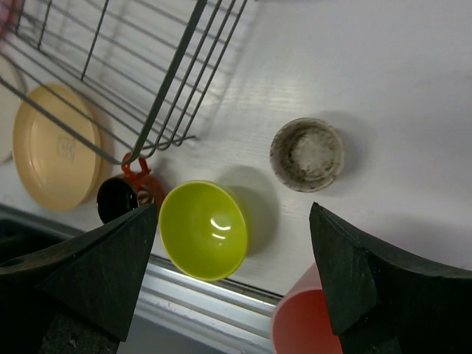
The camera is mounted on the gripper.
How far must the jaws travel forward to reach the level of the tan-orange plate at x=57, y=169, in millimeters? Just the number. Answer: 230
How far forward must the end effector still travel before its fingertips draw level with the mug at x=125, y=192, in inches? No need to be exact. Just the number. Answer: 5
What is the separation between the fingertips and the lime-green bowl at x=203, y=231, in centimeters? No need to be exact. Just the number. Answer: 22
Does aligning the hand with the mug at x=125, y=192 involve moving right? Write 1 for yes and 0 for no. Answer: 0
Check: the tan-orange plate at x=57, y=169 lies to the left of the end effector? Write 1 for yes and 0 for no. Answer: 1
